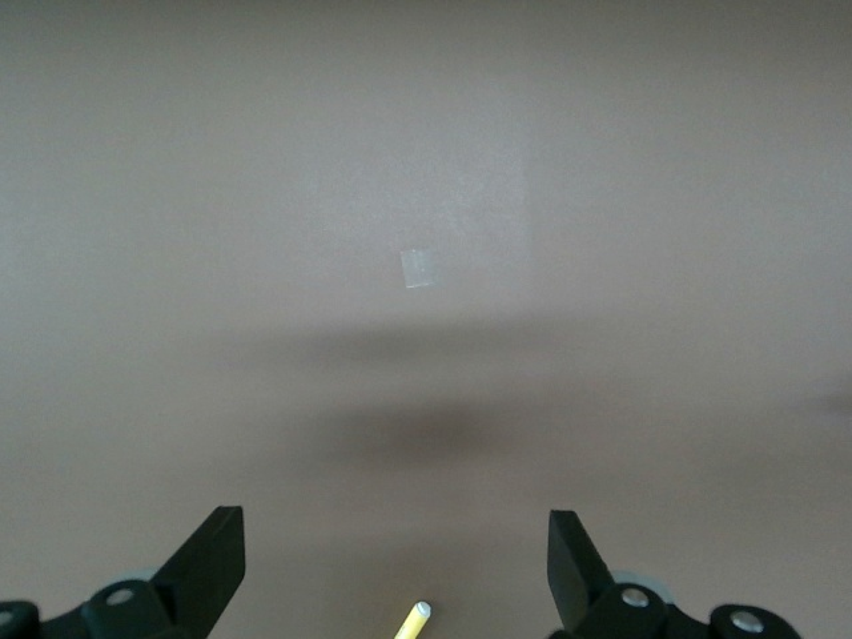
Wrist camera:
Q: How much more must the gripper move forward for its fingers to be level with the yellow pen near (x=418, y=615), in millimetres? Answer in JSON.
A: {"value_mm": 266}
